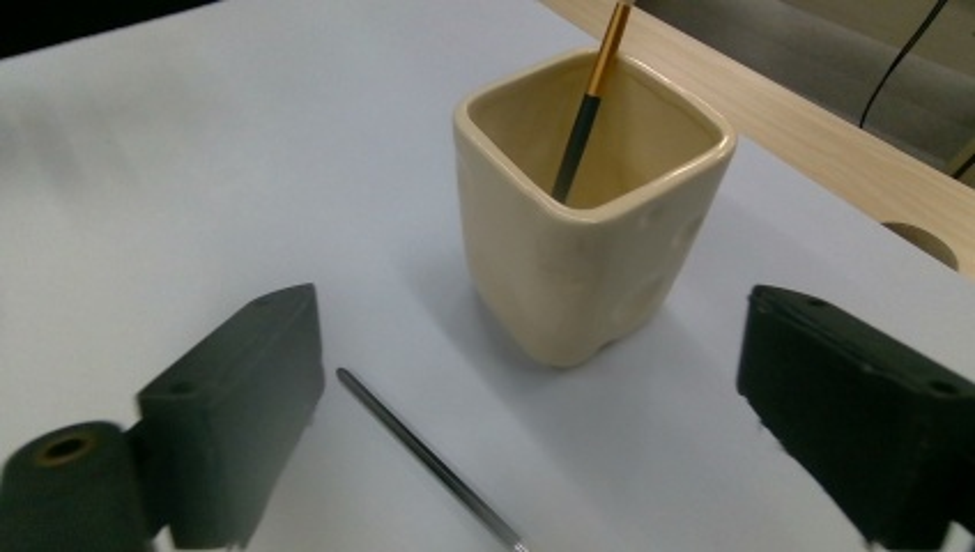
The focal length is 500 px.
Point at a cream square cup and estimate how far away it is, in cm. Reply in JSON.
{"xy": [573, 263], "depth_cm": 16.9}
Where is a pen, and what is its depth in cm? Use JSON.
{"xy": [421, 451], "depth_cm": 22.0}
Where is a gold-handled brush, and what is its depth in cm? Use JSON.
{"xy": [601, 83], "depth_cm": 20.5}
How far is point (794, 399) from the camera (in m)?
0.09
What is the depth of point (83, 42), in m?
0.44
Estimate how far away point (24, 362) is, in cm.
25.4
